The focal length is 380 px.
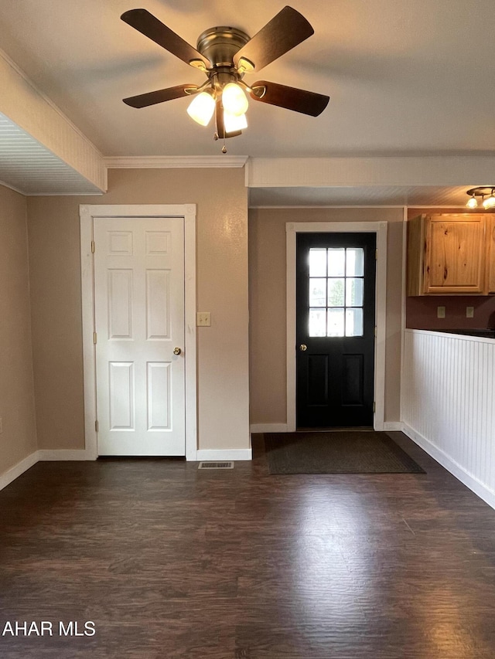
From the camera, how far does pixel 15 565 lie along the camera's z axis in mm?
1954

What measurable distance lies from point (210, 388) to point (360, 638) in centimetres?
197

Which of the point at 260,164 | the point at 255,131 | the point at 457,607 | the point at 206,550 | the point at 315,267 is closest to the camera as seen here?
the point at 457,607

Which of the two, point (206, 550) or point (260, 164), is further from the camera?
point (260, 164)

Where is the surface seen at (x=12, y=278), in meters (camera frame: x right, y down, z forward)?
(-1.86, -0.40, 2.98)

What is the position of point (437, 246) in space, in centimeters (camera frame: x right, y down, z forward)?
(178, -78, 353)

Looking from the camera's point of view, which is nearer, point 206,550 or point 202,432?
point 206,550

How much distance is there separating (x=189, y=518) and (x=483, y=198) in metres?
3.64

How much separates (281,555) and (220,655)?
0.63 metres

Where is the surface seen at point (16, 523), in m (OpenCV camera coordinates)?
(-1.42, 1.20, 2.32)

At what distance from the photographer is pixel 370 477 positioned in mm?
2896

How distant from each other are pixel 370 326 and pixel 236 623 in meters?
2.96

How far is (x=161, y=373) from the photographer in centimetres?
321

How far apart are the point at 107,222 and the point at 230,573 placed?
8.83 feet

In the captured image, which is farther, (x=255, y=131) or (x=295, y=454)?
(x=295, y=454)

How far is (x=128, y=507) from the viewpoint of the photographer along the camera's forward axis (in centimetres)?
249

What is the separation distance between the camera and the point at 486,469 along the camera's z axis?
8.34 ft

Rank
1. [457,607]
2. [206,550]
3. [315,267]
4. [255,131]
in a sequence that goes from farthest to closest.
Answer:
[315,267] → [255,131] → [206,550] → [457,607]

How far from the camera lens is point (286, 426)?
3.92 m

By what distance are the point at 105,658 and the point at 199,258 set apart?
2509mm

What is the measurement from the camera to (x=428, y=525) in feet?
7.41

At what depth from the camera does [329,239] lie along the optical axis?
12.7ft

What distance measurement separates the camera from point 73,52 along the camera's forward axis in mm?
1758
